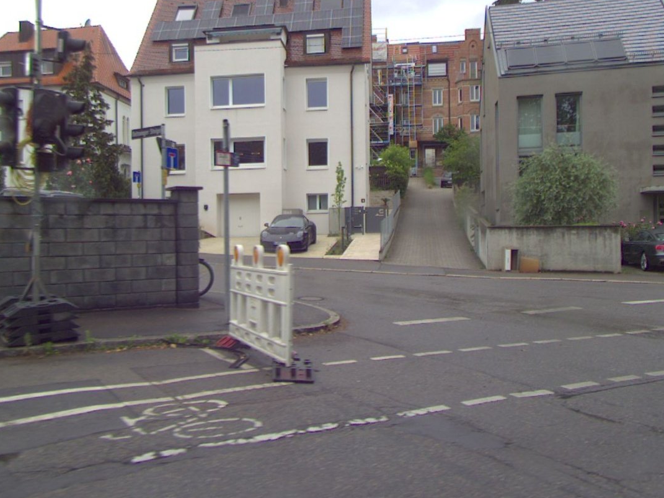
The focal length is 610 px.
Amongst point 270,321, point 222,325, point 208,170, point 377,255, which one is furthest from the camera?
point 208,170

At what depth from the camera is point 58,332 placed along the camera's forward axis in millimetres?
7160

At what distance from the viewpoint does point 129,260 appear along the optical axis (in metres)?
9.56

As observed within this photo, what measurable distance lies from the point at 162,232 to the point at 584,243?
51.9 feet

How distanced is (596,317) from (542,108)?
65.4 ft

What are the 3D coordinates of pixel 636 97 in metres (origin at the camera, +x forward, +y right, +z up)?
(27.73, 13.22, 6.37)

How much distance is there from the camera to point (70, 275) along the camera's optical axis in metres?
8.99

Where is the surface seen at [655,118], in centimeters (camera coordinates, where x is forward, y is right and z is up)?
(2757, 1392, 544)

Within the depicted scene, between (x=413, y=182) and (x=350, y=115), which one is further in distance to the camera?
(x=413, y=182)

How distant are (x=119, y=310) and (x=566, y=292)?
380 inches

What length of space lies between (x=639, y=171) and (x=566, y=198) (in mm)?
5528

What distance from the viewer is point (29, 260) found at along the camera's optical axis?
7262 mm

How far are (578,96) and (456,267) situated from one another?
44.1 ft

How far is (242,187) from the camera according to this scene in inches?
1224

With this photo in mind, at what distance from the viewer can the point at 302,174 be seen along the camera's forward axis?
104 ft

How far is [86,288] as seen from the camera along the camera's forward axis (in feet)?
30.1

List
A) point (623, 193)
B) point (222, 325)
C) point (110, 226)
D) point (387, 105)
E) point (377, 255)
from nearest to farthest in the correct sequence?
point (222, 325) → point (110, 226) → point (377, 255) → point (623, 193) → point (387, 105)

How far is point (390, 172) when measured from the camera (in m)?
43.4

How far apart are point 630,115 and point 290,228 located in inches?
630

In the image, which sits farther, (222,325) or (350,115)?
(350,115)

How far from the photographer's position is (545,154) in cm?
2499

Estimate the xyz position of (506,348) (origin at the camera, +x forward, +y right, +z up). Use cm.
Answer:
(784, 215, -118)

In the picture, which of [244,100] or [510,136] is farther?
[244,100]
